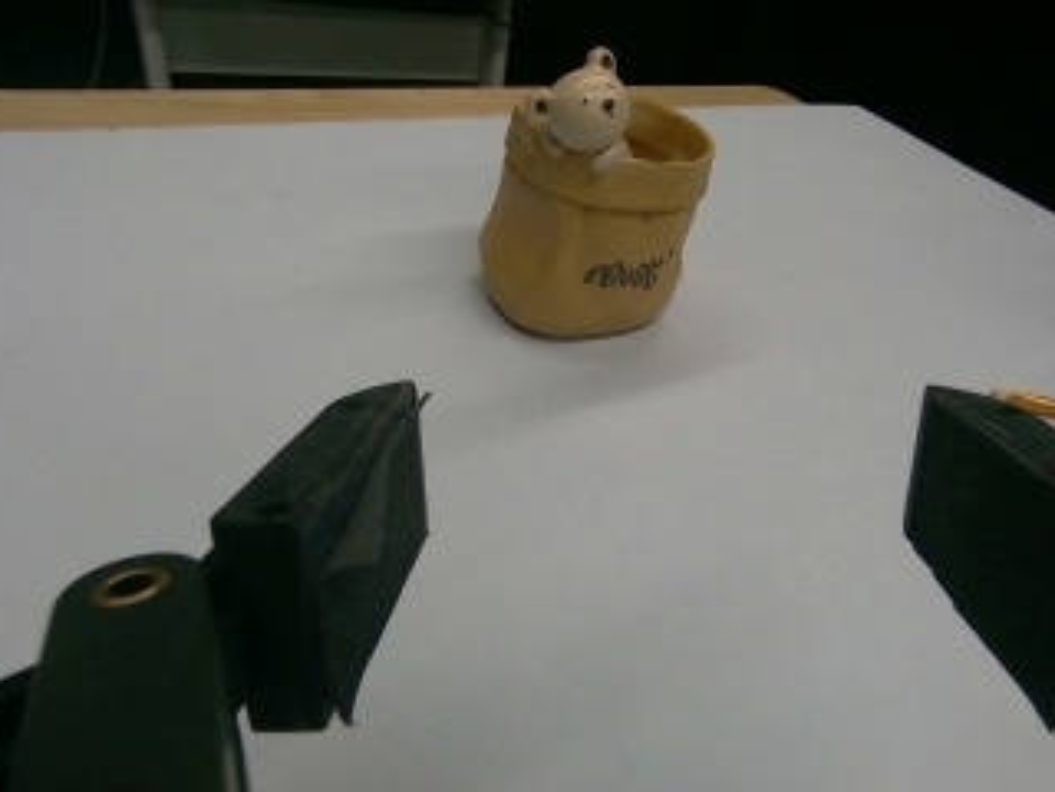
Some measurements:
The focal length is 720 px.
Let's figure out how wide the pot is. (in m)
The pot measures 0.074 m across.
